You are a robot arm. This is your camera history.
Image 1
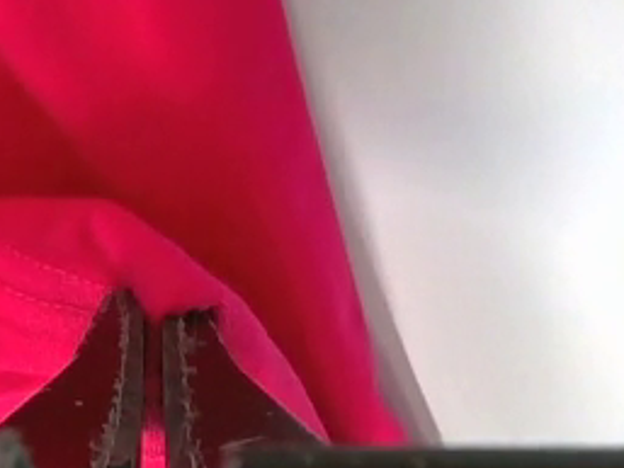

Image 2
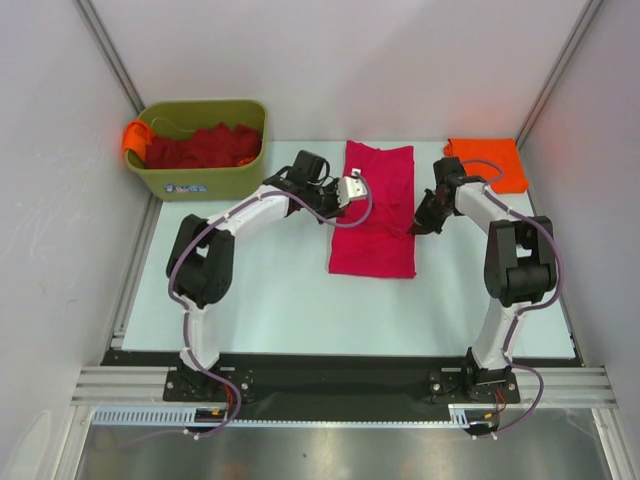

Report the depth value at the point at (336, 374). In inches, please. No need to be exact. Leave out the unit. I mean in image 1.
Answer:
8
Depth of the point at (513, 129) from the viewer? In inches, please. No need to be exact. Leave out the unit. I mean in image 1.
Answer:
7
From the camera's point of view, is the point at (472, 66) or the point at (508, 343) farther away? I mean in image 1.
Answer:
point at (508, 343)
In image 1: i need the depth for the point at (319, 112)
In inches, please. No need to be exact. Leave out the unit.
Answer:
8
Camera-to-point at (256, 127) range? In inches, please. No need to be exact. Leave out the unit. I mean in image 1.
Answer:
7
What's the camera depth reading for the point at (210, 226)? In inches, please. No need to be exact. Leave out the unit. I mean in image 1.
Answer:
7
